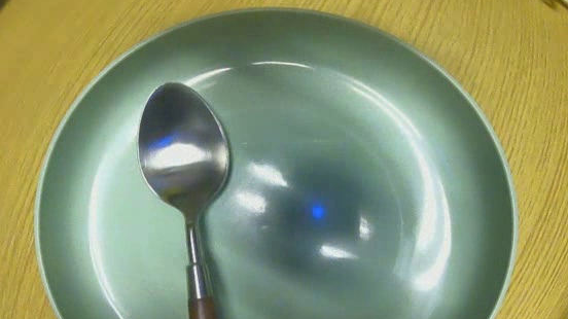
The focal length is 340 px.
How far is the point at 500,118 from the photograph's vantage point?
159 mm

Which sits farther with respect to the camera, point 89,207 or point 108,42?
point 108,42

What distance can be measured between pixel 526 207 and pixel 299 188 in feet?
0.412

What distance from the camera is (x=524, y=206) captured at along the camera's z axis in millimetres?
149

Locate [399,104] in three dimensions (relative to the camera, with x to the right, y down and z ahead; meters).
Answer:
(0.053, -0.032, 0.150)

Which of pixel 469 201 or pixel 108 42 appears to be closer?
pixel 469 201

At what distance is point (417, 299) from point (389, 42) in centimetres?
13.2

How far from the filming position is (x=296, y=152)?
5.90 inches

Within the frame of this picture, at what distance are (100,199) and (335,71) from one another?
128 mm

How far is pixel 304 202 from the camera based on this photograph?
14.5cm

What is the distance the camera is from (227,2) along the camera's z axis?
0.572ft

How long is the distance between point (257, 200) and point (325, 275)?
0.048 meters

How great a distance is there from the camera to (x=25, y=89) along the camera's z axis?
0.170 metres

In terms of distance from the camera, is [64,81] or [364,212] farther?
[64,81]

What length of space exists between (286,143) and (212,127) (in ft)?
0.109

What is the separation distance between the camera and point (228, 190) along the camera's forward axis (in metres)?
0.147

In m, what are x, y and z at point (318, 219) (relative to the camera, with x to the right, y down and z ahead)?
(0.015, 0.029, 0.144)

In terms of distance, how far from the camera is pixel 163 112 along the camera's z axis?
5.68 inches

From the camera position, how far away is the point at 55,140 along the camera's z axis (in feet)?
0.400

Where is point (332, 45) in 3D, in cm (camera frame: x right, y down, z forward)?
(2.3, -6.2, 14.9)

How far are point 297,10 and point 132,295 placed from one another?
168 millimetres
